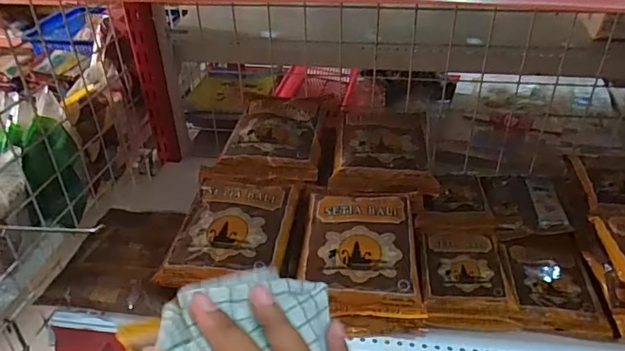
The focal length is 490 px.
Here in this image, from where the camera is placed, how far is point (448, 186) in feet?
2.084

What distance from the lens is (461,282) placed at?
523 millimetres

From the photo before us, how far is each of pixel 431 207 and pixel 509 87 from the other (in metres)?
0.507

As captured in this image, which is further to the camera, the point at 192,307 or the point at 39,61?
the point at 39,61

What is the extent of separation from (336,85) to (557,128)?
16.69 inches

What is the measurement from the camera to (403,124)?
0.680 m

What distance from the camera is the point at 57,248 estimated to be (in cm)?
61.2

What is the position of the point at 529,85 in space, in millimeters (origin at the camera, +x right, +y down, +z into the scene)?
(447, -187, 1006)

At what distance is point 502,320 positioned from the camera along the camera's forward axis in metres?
0.498

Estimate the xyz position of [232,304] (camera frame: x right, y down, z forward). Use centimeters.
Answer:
(-4.7, 7.5, 28.5)

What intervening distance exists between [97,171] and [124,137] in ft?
0.254

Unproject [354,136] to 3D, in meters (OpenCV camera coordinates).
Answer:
(0.056, -0.051, 0.647)

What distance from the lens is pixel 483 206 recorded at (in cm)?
61.3

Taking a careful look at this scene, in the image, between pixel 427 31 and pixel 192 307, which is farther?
pixel 427 31

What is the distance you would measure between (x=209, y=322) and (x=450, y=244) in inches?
14.69

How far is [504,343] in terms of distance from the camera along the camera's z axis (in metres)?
0.493

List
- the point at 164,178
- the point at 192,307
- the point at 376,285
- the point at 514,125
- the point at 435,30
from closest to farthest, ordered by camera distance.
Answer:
the point at 192,307 → the point at 376,285 → the point at 435,30 → the point at 164,178 → the point at 514,125

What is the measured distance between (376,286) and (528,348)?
16.3cm

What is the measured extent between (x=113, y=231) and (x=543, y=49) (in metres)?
0.617

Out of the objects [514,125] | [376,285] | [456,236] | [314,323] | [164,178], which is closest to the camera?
[314,323]

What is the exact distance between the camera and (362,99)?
0.961 m

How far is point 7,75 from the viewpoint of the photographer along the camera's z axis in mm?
894
